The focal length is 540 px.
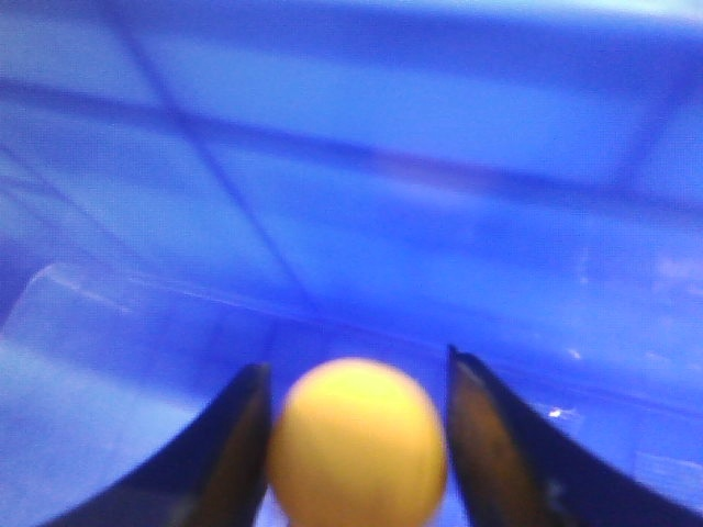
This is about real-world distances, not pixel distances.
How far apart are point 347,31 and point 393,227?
4.9 cm

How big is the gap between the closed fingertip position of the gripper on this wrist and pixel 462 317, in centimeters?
4.3

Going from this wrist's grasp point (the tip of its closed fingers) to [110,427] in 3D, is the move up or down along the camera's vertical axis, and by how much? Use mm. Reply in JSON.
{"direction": "down", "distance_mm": 30}

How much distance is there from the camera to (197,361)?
0.199 meters

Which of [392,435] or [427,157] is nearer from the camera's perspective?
[427,157]

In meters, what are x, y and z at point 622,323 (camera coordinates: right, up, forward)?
(0.057, -0.015, 0.116)

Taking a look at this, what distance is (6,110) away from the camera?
0.357 feet

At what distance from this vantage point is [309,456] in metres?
0.104

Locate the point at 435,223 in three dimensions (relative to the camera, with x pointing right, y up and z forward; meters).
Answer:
(0.015, 0.005, 0.098)

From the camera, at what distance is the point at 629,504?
6.4 cm

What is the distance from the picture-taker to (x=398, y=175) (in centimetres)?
8.6

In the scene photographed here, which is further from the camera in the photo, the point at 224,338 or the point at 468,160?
the point at 224,338

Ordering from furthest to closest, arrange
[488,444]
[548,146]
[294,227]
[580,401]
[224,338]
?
1. [224,338]
2. [580,401]
3. [294,227]
4. [488,444]
5. [548,146]

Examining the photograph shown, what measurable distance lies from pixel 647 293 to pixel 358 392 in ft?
0.191

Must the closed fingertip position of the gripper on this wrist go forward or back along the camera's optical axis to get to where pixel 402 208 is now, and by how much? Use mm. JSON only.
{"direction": "back", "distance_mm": 21}

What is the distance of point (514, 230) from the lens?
9.2 cm

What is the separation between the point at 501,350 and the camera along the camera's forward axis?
16.4cm

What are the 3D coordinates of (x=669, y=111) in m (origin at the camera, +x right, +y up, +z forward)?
(0.034, 0.015, 0.058)

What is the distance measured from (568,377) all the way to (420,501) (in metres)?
0.086

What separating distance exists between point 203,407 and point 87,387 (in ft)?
0.426

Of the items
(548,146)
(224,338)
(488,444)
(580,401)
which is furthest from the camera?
(224,338)

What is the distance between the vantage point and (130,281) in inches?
8.43

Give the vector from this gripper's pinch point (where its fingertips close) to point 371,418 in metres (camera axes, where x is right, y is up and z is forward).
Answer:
(0.002, -0.001, -0.011)

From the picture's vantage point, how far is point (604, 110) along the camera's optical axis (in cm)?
6.1

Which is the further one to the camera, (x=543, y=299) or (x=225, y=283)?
(x=225, y=283)

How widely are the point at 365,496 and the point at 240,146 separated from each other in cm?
6.8

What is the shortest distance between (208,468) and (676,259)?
0.079 metres
